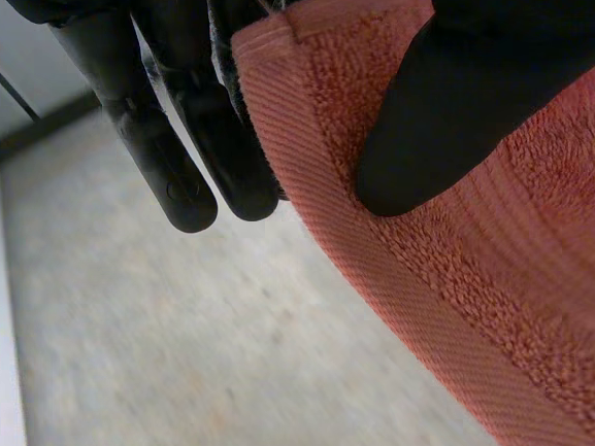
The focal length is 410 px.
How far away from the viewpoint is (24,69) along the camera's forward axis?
1.103 metres

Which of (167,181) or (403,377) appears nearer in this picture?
(167,181)

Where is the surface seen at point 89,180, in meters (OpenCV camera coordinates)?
(-0.532, -0.108, 1.030)

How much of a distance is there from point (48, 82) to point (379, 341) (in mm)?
1162

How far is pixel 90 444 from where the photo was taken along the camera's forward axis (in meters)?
0.589

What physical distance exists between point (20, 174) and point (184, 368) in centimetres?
86.8

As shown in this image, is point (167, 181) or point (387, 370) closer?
point (167, 181)

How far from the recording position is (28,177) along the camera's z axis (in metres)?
1.117

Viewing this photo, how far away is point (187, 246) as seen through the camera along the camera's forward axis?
0.795 m

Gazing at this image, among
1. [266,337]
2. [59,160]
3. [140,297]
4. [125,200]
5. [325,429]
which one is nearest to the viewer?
[325,429]

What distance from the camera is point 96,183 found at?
3.317 feet

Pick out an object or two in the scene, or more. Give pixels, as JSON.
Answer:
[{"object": "towel", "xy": [504, 304]}]

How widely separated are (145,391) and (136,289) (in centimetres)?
20.4

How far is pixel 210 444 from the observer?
1.799 feet

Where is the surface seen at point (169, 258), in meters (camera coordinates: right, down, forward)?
(-0.249, 0.068, 0.789)

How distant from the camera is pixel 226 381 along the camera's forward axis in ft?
1.969

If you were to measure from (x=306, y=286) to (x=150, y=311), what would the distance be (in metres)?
0.285

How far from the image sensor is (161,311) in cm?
71.0
